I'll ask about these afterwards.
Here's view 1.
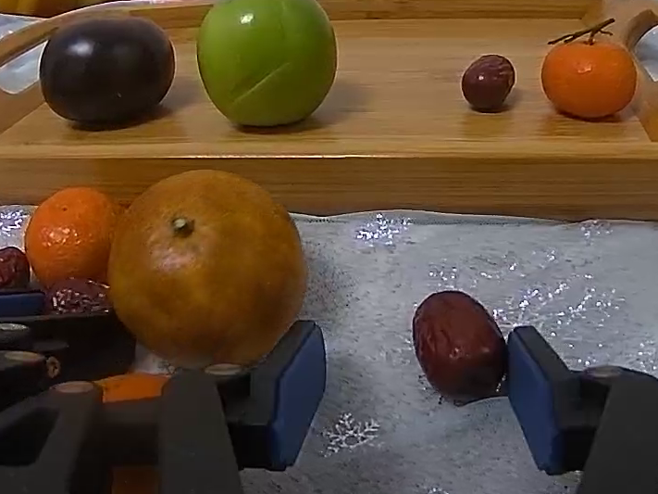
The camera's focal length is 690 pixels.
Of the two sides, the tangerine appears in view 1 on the right.
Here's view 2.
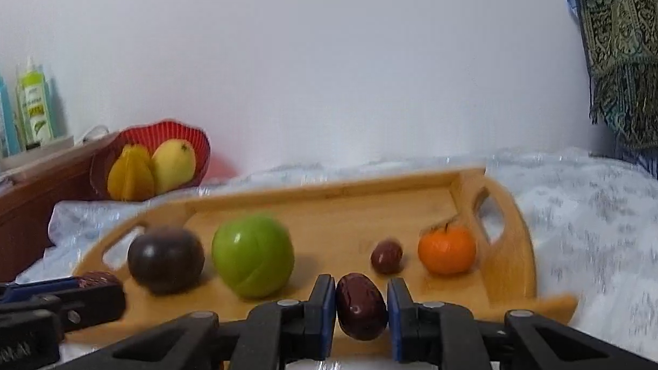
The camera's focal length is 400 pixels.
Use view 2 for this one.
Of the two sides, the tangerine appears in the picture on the right.
